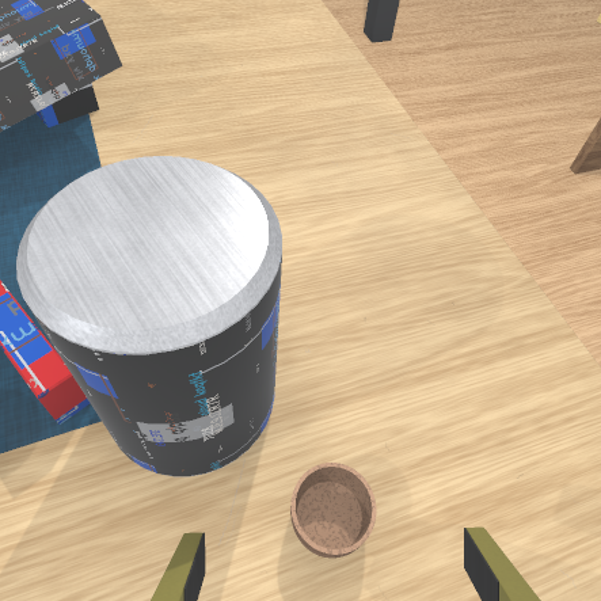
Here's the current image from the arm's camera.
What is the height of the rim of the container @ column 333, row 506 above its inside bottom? 0.6 inches
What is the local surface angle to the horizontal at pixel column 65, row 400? 90°
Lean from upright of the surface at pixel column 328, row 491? 90°
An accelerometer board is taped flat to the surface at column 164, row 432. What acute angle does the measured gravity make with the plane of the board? 0°
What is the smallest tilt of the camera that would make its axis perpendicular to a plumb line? 55°
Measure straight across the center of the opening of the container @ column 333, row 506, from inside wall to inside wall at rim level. 1.1 inches
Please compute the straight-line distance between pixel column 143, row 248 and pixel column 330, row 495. 5.1 inches
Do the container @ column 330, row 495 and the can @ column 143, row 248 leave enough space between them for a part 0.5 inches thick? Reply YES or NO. YES
